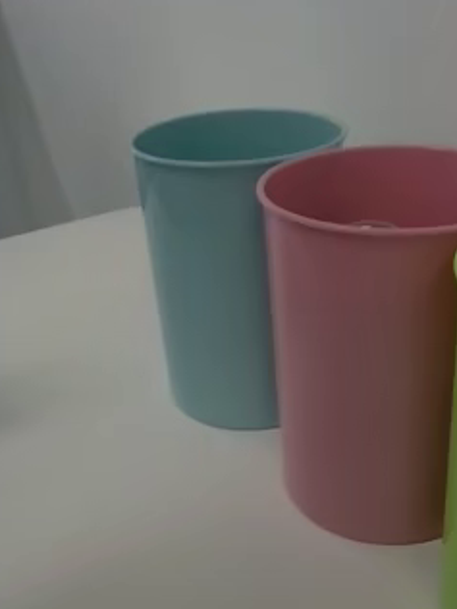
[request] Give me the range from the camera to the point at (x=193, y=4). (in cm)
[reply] 90.8 cm
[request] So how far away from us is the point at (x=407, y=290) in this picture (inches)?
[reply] 15.4 in
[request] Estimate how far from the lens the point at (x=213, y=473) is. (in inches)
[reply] 22.2 in
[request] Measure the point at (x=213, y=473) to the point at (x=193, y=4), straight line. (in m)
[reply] 0.583 m
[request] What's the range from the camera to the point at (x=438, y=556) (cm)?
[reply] 47.2 cm
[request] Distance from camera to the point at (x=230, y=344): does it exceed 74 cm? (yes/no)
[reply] no
